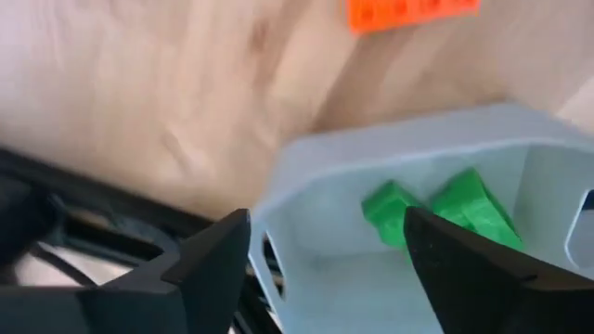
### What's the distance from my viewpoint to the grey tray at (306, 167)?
~17.2 centimeters

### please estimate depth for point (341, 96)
~19.9 centimeters

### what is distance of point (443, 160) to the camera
~22.3 centimeters

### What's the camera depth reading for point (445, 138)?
~16.9 centimeters

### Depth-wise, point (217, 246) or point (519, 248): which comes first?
point (217, 246)

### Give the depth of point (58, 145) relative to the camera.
~22.0 centimeters

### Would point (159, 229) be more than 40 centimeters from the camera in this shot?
nope

